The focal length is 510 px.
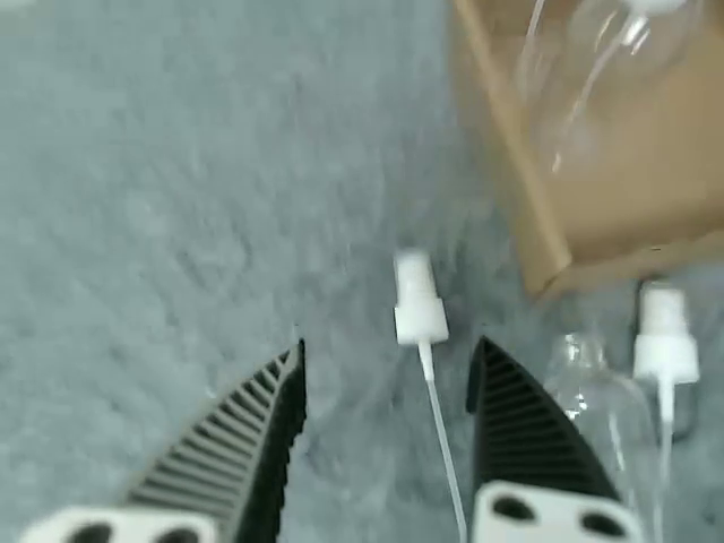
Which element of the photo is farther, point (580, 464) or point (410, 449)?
point (410, 449)

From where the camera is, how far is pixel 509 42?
0.269 m

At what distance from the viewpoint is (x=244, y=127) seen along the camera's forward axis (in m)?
0.271

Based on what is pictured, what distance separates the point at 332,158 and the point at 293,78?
0.180 feet

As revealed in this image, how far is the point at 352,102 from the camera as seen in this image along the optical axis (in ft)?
0.876

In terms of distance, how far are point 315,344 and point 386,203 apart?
7.7cm

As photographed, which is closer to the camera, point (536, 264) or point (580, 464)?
point (580, 464)

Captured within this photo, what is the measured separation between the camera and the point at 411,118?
260 millimetres

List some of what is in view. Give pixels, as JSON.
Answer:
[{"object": "cardboard box", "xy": [532, 216]}]

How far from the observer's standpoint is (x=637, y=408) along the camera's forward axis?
21.4 cm

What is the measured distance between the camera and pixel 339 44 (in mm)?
280

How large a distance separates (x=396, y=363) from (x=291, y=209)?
92mm

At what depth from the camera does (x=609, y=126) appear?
254mm

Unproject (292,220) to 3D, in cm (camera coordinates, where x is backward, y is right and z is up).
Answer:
(-25.2, -3.4, 2.7)

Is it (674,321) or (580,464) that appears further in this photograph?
(674,321)

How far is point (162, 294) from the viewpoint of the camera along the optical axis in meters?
0.250

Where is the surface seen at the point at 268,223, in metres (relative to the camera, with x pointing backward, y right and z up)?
(-0.253, -0.046, 0.026)
